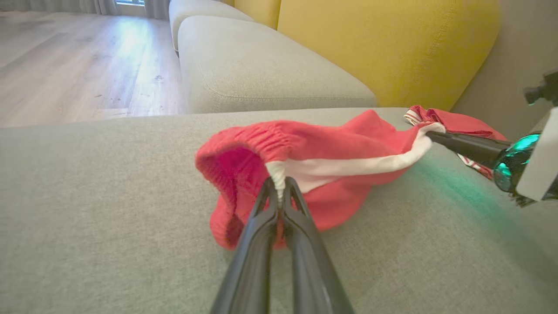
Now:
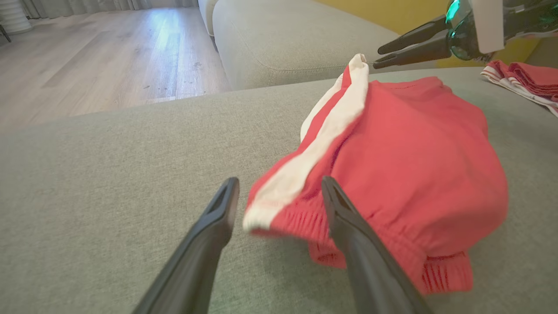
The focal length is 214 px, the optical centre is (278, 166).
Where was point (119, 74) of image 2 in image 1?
[70, 80]
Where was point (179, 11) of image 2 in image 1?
[149, 22]
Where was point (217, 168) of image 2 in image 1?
[104, 204]
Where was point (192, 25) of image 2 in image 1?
[161, 37]
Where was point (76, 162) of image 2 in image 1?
out of view
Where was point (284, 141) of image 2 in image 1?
[189, 176]
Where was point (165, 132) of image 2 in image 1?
[65, 158]
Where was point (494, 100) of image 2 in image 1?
hidden
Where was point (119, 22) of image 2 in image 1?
[82, 25]
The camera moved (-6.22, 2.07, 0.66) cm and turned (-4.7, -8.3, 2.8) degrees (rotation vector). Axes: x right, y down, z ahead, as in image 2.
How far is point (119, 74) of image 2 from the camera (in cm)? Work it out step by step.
In image 1: (70, 80)
Lens distortion: too large to triangulate
Depth by eye ≈ 120.1 cm
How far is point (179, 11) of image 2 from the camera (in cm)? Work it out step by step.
In image 1: (149, 22)
Lens distortion: small
Without the rotation = (149, 22) rotated by (4.7, 8.3, -2.8) degrees = (175, 13)
Disparity in x = 175 - 179 = -4 px, too small to triangulate
Depth by eye ≈ 252.4 cm
